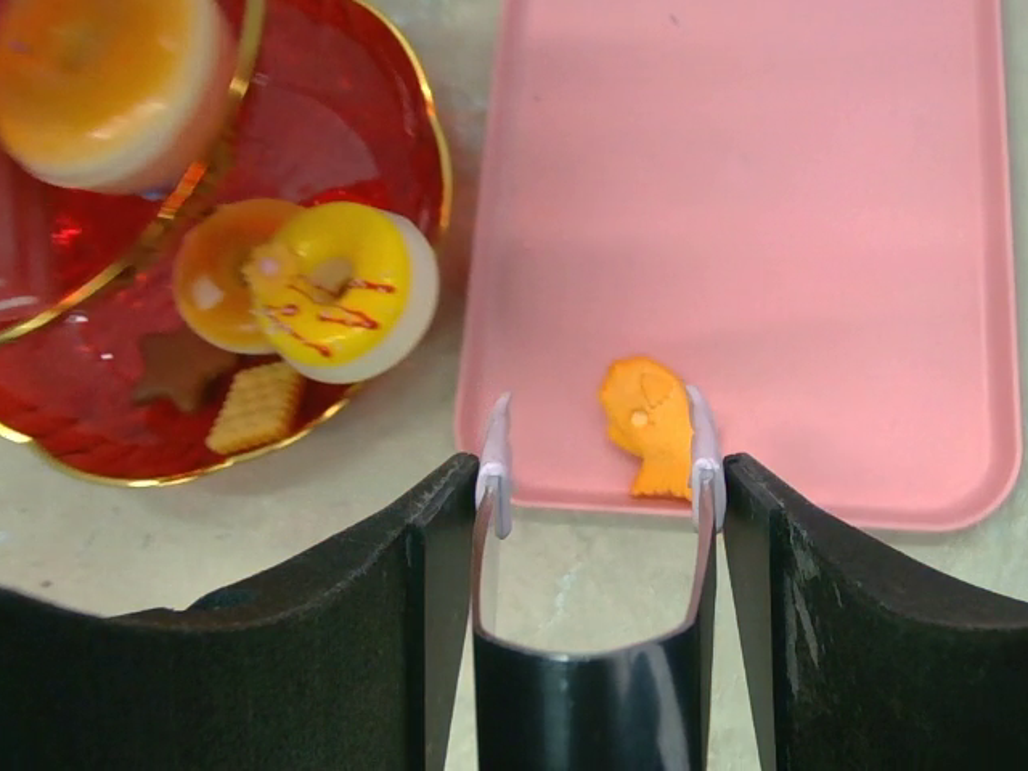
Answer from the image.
Splitting the image down the middle, would the right piece hold less or more of the brown pastry seen at (x=187, y=362) than the left piece?
less

Which direction should a lid resting on the brown pastry seen at (x=187, y=362) be shifted in the image to cover the orange pastry seen at (x=644, y=400) instead, right or left?
right

